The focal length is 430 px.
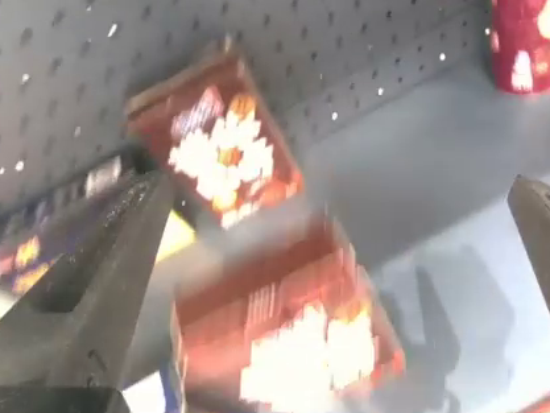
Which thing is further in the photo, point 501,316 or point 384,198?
point 384,198

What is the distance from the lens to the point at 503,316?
0.985 ft

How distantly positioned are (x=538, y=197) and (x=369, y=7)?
0.32 metres

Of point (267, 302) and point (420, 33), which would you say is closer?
point (267, 302)

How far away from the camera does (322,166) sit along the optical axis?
1.413 feet

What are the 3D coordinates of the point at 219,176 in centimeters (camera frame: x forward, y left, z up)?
(37.8, 4.7, 2.6)

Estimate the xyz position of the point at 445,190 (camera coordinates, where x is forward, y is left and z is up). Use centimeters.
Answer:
(37.0, -14.7, 1.4)

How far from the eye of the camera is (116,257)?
0.298 feet

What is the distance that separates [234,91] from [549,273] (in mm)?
264

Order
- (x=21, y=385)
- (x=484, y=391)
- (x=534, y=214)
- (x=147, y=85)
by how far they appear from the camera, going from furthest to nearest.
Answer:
(x=147, y=85), (x=484, y=391), (x=534, y=214), (x=21, y=385)

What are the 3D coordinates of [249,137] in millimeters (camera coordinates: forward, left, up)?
(359, 20, 55)

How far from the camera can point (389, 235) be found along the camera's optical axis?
365 mm

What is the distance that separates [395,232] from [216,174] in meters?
0.16

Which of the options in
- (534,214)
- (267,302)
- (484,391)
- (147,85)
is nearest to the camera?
(534,214)

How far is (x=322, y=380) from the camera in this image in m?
0.26

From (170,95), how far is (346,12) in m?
0.17

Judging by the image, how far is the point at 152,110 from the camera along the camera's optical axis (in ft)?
1.03

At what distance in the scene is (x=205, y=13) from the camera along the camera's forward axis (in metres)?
0.33

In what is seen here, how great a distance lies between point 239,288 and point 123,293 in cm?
11.4

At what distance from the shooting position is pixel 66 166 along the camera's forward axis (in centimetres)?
37.7

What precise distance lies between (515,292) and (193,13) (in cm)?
31.0

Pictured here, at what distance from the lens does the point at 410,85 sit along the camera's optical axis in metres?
0.44
